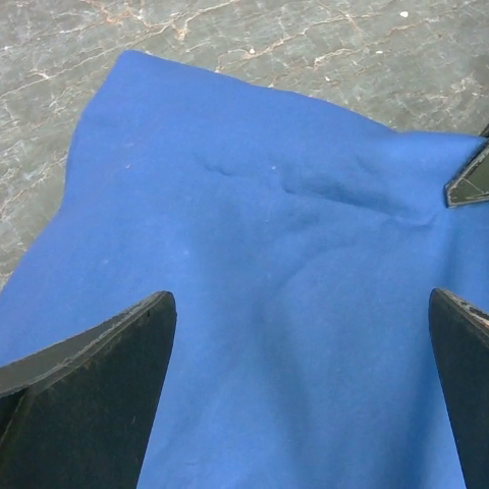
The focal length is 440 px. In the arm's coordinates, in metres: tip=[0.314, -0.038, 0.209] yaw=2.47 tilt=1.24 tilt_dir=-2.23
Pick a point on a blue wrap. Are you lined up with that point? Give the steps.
Blue wrap: pixel (255, 204)
Going straight down, the gripper lands at: (308, 352)
Offset right in the image ≈ -0.035 m
Offset up in the image ≈ 0.101 m
Image right, in the arm's axes = (cos(yaw), sin(yaw)) = (cos(2.47), sin(2.47)) = (-0.783, 0.622)
Image up, in the arm's axes = (-sin(yaw), cos(yaw)) = (-0.622, -0.783)
Move = offset right × image right + offset up × image up = -0.035 × (-0.783, 0.622) + 0.101 × (-0.622, -0.783) = (-0.035, -0.101) m
New position = tip + move = (0.314, -0.038) + (-0.035, -0.101) = (0.279, -0.139) m
Distance to move = √((-0.035)² + (-0.101)²) = 0.107 m
Lined up (within 0.02 m)? 0.107 ≥ 0.02, so no
